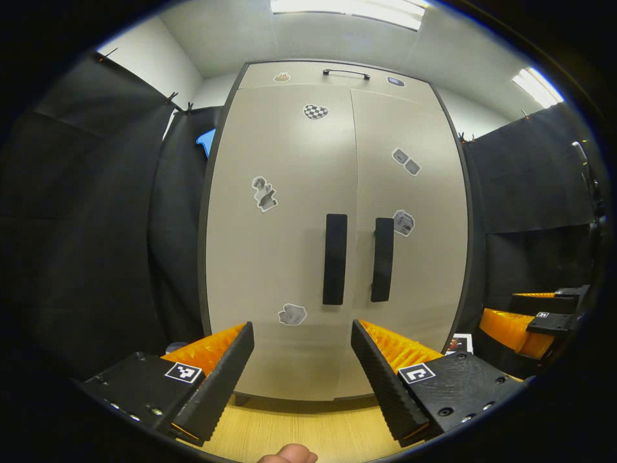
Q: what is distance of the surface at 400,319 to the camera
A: 28.3 cm.
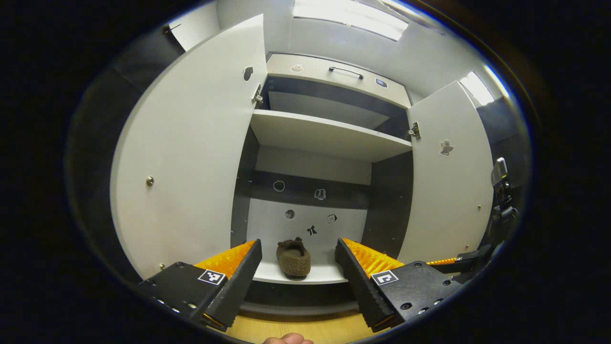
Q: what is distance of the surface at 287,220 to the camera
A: 54.9 cm.
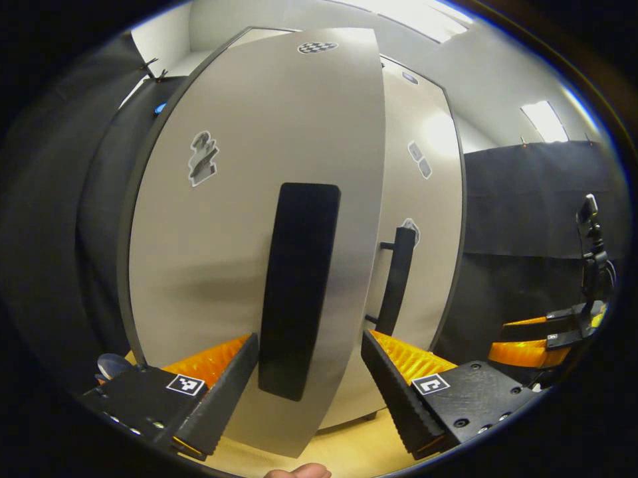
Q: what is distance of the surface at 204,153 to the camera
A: 15.5 cm.
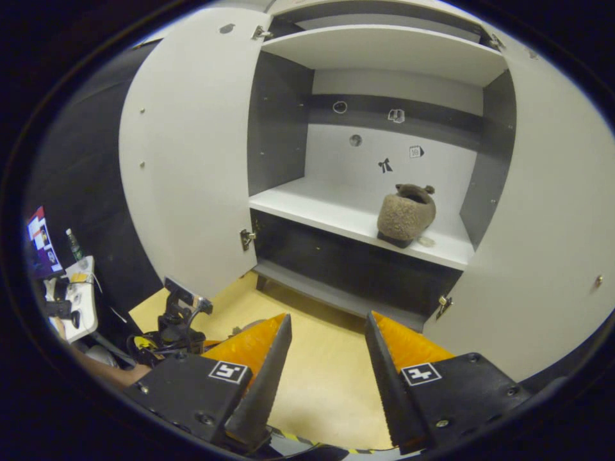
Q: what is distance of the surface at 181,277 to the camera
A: 34.5 cm.
